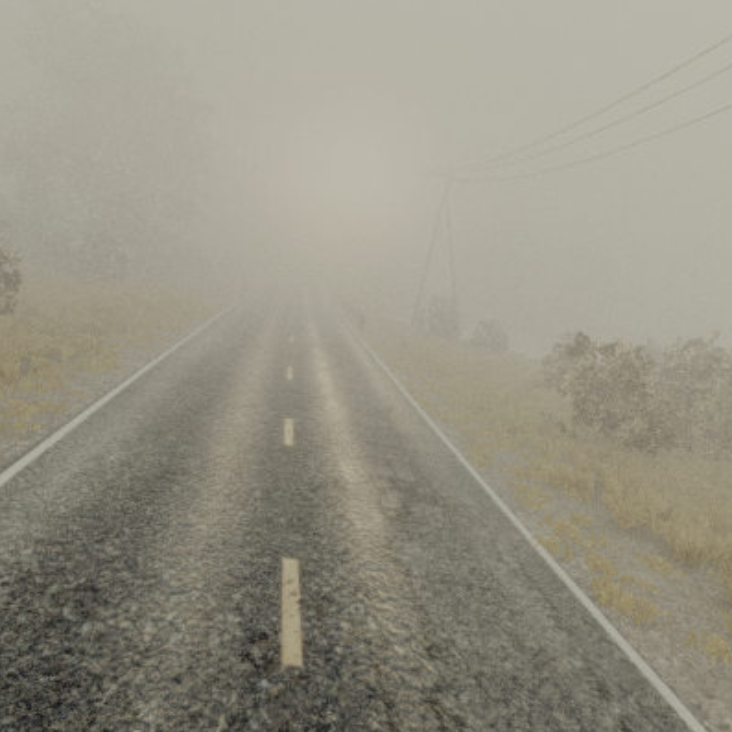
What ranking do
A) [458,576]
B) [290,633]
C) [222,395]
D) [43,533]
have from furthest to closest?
[222,395] → [458,576] → [43,533] → [290,633]

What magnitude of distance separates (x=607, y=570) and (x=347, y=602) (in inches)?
171

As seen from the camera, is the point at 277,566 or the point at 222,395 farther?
the point at 222,395

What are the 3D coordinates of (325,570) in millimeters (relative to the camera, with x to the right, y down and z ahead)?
(-424, 2192, 6950)

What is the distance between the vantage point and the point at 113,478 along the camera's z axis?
8.48 m

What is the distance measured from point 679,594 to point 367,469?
4.97 m

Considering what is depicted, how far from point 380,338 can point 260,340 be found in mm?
12458

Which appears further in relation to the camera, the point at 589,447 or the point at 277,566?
the point at 589,447

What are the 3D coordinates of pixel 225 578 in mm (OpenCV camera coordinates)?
(-1400, 2091, 6472)

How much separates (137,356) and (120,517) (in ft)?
35.8

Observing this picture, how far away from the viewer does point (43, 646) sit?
515 centimetres

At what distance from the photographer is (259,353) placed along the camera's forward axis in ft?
66.2

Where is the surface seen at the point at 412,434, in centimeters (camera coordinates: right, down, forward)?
(107, 146, 1365)

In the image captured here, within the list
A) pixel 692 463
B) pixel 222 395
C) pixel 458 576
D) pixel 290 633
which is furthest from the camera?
pixel 692 463

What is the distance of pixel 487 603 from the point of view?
695 cm

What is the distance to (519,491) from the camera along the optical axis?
36.9ft

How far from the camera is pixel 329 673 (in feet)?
17.5

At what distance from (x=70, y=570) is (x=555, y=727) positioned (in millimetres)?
4599

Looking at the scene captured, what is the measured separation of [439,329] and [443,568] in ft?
100

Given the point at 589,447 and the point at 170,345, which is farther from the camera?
the point at 170,345

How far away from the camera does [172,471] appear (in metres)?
9.01

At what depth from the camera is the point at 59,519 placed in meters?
7.19
